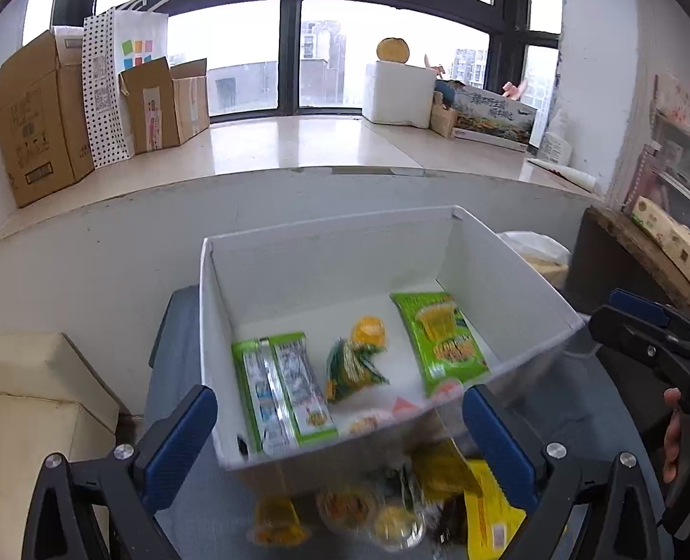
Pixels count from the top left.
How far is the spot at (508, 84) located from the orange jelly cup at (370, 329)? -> 0.865 m
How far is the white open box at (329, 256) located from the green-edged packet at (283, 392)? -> 0.144 m
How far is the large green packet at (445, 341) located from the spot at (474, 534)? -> 0.199 m
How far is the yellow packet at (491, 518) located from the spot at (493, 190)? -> 0.477 m
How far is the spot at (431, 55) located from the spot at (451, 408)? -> 1.044 m
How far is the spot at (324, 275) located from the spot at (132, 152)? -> 0.566 m
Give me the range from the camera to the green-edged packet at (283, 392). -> 0.246 m
